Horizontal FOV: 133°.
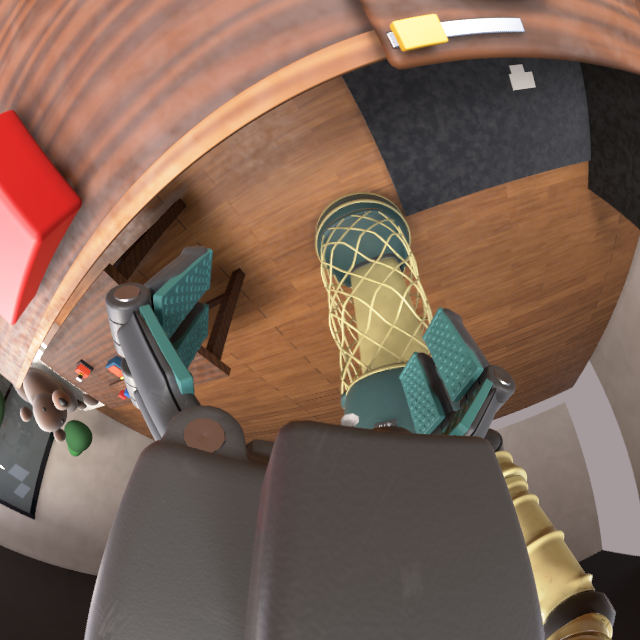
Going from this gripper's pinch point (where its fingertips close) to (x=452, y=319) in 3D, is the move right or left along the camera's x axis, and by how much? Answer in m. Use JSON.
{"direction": "right", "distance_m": 0.064}

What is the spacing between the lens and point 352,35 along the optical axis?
19.3 cm

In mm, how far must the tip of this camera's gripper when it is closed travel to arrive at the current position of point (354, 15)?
353

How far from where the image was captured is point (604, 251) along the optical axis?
1542mm

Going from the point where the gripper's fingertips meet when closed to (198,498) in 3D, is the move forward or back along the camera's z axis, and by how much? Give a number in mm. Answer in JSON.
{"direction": "back", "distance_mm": 102}

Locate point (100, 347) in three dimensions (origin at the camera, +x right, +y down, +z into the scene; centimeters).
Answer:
(-123.0, 15.4, 119.2)

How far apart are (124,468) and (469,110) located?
24.387 feet

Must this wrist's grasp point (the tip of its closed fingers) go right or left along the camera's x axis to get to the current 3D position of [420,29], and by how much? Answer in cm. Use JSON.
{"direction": "right", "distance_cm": 9.7}

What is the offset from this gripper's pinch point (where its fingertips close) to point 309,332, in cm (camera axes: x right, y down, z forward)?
(-8.9, 10.6, 221.2)

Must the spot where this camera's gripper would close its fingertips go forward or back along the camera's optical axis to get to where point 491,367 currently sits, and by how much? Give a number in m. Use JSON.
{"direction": "back", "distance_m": 0.042}

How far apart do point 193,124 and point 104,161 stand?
0.17 meters

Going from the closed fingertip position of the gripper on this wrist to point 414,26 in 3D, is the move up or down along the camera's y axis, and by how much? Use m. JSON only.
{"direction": "up", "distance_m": 0.280}

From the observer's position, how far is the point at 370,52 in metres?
0.20

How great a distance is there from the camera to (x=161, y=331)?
0.215 feet

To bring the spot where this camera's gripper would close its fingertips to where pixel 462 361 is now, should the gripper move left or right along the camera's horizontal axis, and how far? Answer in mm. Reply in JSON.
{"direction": "right", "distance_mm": 60}

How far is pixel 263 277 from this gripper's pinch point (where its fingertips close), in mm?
1842

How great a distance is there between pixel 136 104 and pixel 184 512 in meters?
0.44

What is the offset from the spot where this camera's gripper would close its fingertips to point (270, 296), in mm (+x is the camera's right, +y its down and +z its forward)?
(-372, -178, 1906)

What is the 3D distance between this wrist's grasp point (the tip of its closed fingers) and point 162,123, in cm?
36.1

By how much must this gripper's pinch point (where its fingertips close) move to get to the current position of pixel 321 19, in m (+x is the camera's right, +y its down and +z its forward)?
(0.002, -0.343, 0.041)
